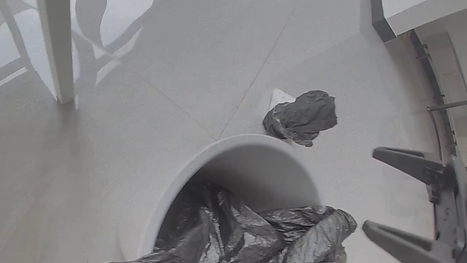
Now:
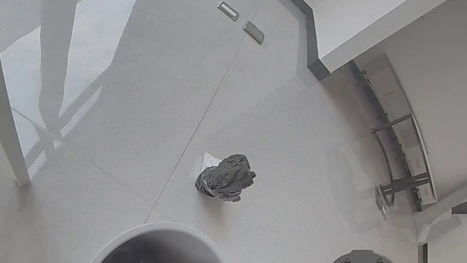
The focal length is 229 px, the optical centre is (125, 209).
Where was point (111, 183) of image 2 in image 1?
[171, 108]
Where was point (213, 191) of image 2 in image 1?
[286, 130]
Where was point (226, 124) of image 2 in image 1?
[295, 62]
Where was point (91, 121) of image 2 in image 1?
[148, 38]
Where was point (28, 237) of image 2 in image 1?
[71, 164]
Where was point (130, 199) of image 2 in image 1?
[191, 129]
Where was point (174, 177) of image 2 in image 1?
[241, 111]
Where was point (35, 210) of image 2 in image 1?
[80, 134]
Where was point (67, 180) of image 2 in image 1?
[119, 101]
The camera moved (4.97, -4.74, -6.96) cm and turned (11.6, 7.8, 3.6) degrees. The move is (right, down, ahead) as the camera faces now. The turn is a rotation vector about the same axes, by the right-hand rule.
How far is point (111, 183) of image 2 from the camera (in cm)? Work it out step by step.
Match in image 1: (171, 108)
Lens distortion: too large to triangulate
Estimated depth ≈ 52.0 cm
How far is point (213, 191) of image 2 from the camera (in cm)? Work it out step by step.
Match in image 1: (286, 130)
Lens distortion: too large to triangulate
Estimated depth ≈ 51.8 cm
